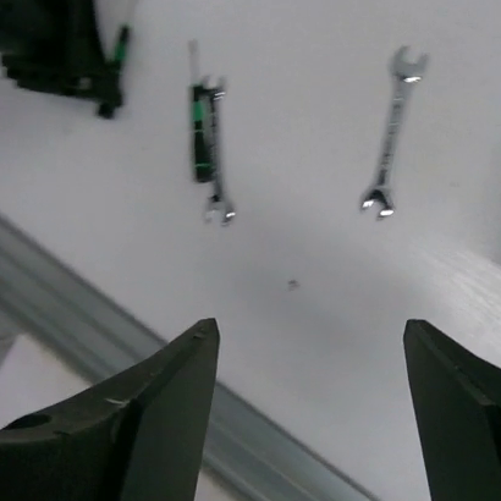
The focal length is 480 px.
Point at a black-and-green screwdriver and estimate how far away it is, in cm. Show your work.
Pixel: (203, 165)
Edge pixels: (196, 41), (203, 182)
Span in the image = √((203 − 196)² + (182 − 41)²) = 141 px
Physical span ≈ 14.4 cm
Depth = focal length × physical span ÷ span in the image = 480 × 14.4 ÷ 141 = 49.0 cm
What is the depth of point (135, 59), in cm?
49.4
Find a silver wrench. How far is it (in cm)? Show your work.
Pixel: (406, 71)
Edge pixels: (377, 203), (409, 62)
Span in the image = √((409 − 377)² + (203 − 62)²) = 145 px
Physical span ≈ 13.2 cm
Depth = focal length × physical span ÷ span in the image = 480 × 13.2 ÷ 145 = 43.7 cm
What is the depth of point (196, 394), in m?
0.123
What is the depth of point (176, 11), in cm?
48.7
